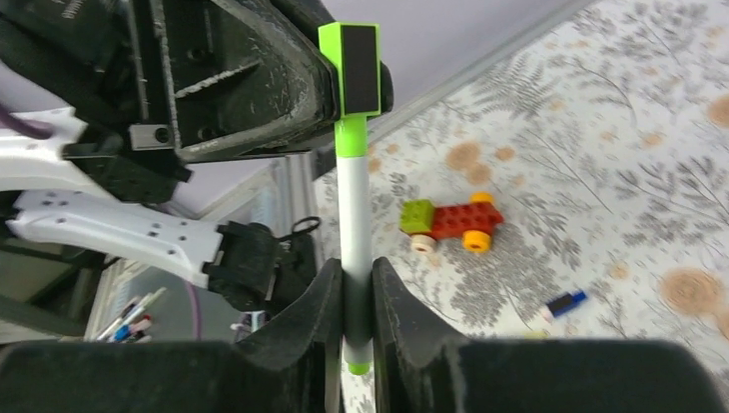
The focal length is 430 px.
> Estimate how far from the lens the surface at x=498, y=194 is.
48.9 cm
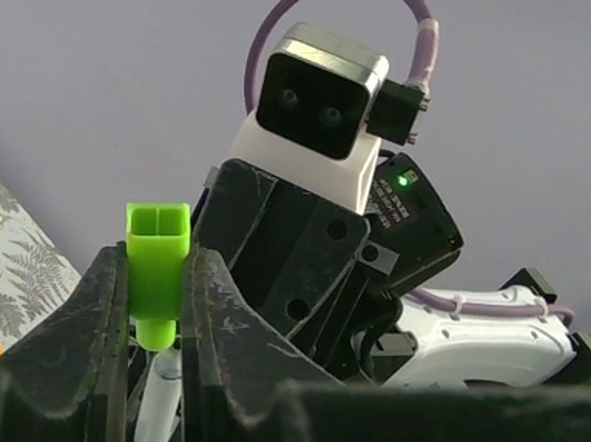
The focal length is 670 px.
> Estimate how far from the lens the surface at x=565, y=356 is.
52.2 cm
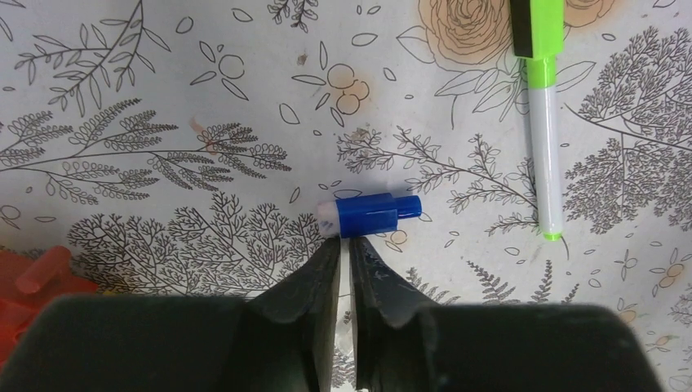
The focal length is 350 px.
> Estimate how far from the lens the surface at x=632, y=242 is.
17.7 cm
